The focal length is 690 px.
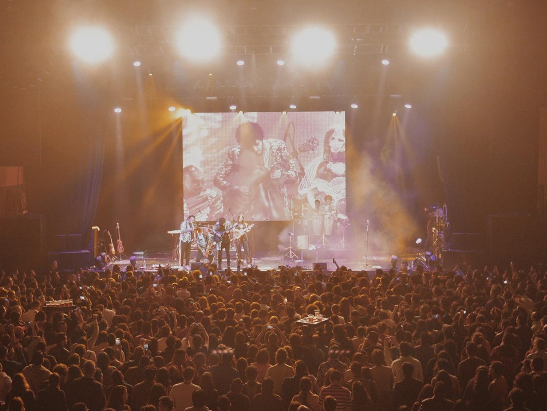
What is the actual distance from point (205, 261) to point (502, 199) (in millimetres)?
9438

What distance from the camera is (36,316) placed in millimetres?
9758

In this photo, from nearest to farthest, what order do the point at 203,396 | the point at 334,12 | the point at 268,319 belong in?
the point at 203,396 → the point at 268,319 → the point at 334,12

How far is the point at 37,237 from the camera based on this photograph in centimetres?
1878

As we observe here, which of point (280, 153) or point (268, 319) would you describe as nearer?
point (268, 319)

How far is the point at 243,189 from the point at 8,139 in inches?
333

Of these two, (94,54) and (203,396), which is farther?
(94,54)

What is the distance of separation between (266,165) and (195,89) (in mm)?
4238

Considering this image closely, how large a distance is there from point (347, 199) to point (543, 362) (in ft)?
63.0

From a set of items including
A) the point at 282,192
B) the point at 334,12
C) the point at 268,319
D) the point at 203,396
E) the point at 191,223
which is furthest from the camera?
the point at 282,192

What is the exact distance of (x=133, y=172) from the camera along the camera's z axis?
2596 centimetres

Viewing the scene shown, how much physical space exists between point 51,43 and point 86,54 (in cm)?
92

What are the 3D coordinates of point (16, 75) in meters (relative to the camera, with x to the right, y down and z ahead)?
(-6.84, -3.46, 18.23)

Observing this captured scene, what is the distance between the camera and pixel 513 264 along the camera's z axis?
17950 mm

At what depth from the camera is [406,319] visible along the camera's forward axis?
10053mm

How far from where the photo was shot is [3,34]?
17999mm

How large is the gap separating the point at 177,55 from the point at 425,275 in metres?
10.5

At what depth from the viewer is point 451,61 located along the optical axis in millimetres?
18846

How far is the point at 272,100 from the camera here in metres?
23.8

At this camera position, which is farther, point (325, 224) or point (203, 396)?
point (325, 224)

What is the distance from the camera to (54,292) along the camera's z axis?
1268 cm

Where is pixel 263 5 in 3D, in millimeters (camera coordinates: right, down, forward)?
(-236, -4797, 16499)

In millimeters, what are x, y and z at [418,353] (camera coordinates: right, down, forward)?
(1741, 1768, 8239)
